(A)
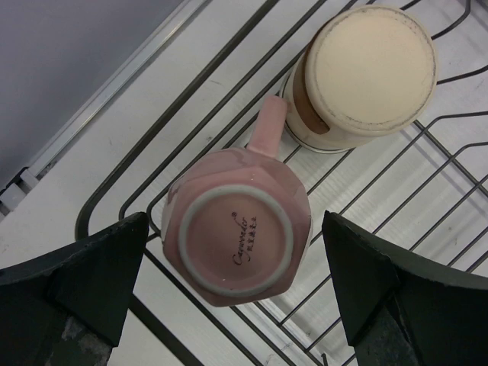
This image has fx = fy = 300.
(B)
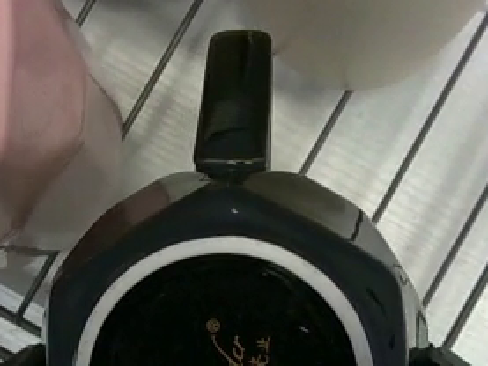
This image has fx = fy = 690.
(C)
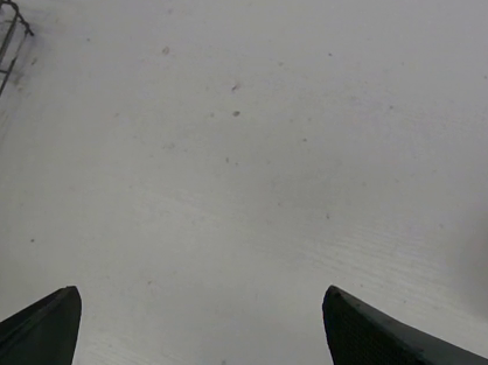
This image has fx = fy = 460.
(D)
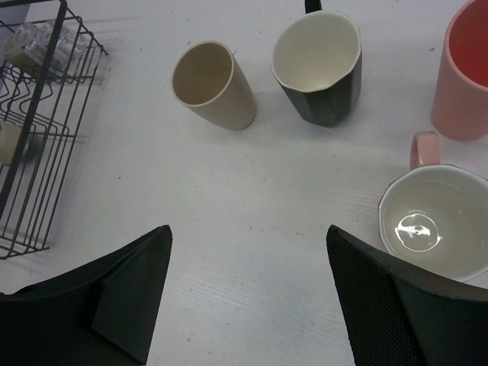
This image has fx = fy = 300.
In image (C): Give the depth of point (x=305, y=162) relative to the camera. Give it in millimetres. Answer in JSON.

{"result_mm": 421}

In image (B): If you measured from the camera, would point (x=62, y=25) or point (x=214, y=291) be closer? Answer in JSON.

{"result": "point (x=214, y=291)"}

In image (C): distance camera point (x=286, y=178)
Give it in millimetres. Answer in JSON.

{"result_mm": 420}

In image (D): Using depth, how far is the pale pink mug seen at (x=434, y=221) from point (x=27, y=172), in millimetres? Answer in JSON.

{"result_mm": 659}

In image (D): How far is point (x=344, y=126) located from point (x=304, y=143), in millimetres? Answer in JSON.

{"result_mm": 51}

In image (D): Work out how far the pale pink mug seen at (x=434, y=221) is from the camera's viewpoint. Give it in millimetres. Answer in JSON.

{"result_mm": 305}

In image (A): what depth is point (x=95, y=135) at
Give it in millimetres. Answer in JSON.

{"result_mm": 256}

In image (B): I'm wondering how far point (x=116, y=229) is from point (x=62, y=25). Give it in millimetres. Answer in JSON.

{"result_mm": 55}

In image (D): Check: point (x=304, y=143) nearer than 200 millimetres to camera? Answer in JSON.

{"result": false}

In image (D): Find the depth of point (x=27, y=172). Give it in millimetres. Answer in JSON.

{"result_mm": 556}

